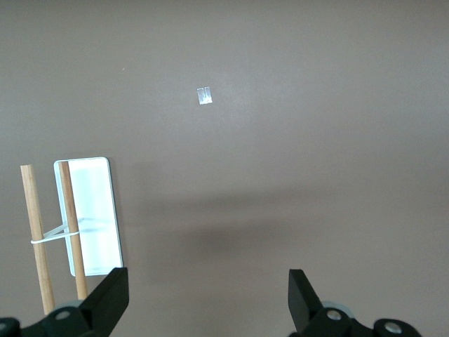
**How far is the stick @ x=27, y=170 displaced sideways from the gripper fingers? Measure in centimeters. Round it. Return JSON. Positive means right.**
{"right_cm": -29}

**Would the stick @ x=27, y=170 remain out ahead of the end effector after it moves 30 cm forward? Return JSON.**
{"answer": false}

